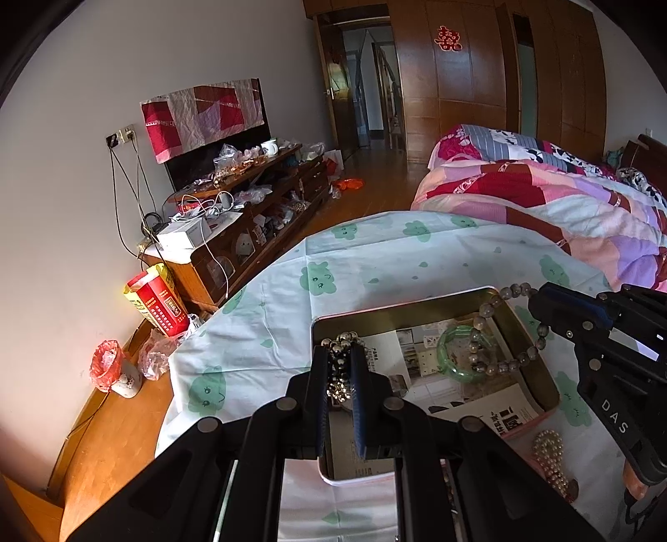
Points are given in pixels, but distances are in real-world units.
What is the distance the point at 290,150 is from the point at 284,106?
0.885 m

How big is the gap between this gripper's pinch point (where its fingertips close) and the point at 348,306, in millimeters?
181

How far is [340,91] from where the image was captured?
8.710 feet

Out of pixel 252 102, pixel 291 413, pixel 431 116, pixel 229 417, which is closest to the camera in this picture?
pixel 291 413

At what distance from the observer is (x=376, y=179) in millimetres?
2435

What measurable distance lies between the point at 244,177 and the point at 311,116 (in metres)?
1.730

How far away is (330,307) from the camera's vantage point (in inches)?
12.30

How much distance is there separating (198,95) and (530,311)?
1619 mm

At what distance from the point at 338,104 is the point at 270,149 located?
2079 millimetres

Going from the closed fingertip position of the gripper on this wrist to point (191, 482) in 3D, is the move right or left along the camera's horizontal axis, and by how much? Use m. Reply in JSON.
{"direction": "left", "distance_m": 0.033}

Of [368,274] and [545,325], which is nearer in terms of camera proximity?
[545,325]

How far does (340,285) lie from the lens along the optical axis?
1.107ft

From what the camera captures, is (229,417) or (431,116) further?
(431,116)

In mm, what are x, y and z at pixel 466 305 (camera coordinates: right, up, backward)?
(143, -20, -256)

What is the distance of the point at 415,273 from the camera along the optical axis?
1.111ft

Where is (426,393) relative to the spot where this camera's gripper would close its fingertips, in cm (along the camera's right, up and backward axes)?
(8.4, -6.4, -8.3)

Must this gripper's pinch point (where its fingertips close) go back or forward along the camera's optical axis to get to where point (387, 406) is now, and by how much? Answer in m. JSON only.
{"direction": "back", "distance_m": 0.059}

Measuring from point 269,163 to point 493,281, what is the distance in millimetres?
1307

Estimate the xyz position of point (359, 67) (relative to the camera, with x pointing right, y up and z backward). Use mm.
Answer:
(414, 3830, -3229)

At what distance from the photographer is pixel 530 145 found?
43.26 inches

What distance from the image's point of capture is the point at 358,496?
0.152 metres

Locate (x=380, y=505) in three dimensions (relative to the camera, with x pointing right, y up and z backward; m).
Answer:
(0.034, -0.169, -0.143)

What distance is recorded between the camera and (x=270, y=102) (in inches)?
66.19

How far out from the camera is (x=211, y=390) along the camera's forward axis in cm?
22.8

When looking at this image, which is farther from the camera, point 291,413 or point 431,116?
point 431,116

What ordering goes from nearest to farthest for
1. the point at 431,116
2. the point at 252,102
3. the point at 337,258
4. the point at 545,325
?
the point at 545,325 < the point at 337,258 < the point at 252,102 < the point at 431,116

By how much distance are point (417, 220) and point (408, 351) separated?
0.265m
